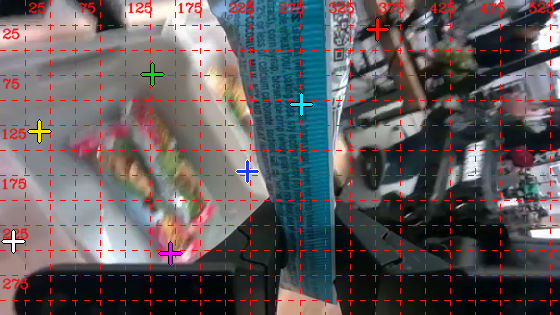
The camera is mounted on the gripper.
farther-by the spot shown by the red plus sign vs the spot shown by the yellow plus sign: 103.7 centimetres.
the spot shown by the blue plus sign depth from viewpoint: 26.5 centimetres.
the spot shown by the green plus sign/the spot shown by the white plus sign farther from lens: The spot shown by the green plus sign.
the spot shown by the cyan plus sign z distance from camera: 6.9 centimetres.
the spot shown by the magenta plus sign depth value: 23.6 centimetres.
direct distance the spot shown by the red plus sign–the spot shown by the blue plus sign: 123.1 centimetres.
